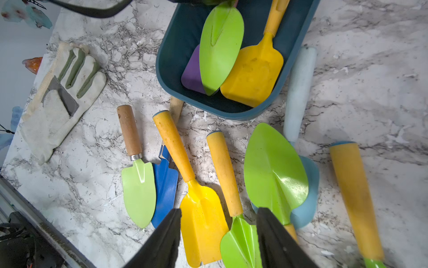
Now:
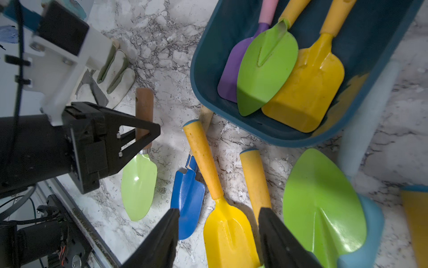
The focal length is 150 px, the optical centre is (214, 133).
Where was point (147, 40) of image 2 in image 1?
[117, 45]
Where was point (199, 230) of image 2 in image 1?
hidden
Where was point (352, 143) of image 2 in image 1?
[291, 115]
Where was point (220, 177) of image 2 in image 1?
[192, 162]
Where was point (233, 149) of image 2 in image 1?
[201, 136]
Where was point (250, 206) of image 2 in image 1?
[219, 183]
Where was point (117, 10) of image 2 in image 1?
[85, 19]
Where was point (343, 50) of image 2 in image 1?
[281, 45]
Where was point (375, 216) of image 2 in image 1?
[313, 171]
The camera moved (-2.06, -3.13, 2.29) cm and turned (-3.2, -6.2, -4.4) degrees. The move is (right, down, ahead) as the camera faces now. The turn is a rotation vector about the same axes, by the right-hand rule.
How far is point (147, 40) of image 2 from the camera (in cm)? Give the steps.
Same point in image 1: (117, 45)
Lens distortion: small, but non-square pixels can throw off triangulation
Estimated depth ≈ 31.5 cm
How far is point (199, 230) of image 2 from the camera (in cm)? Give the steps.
Same point in image 1: hidden, so can't triangulate
Estimated depth ≈ 22.0 cm
